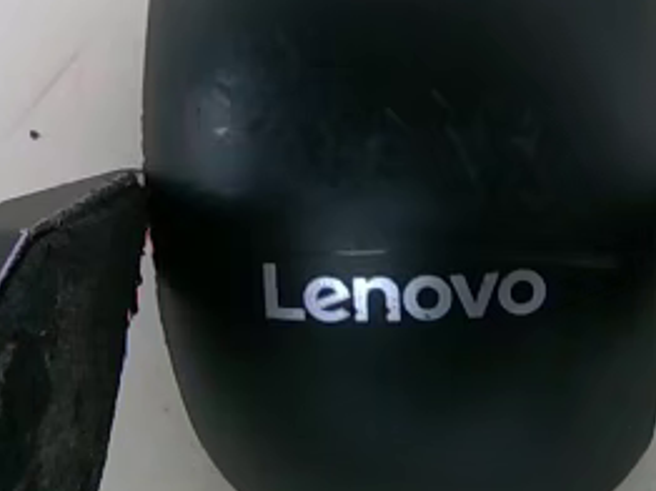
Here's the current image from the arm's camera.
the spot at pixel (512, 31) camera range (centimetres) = 8.9
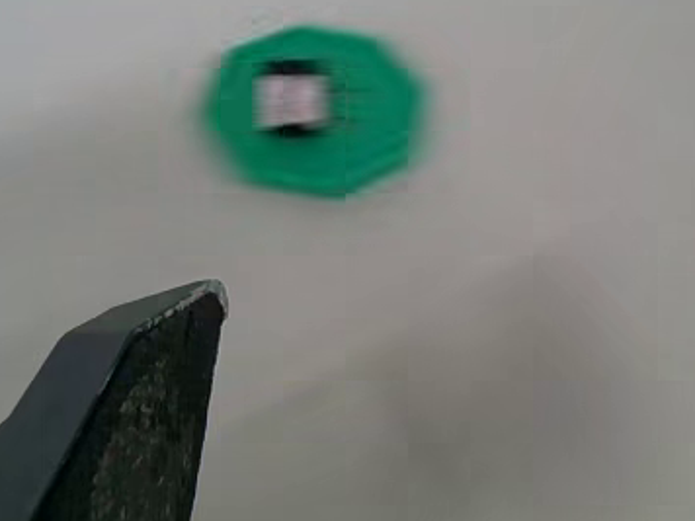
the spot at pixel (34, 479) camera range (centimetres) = 6.1
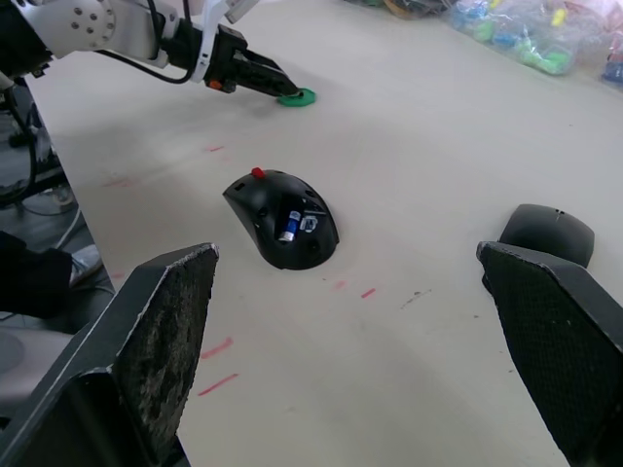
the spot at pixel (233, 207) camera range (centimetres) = 29.5
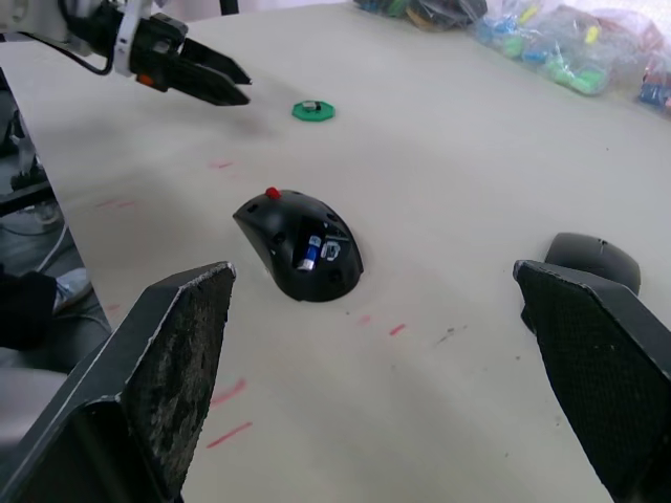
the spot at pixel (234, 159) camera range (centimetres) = 37.8
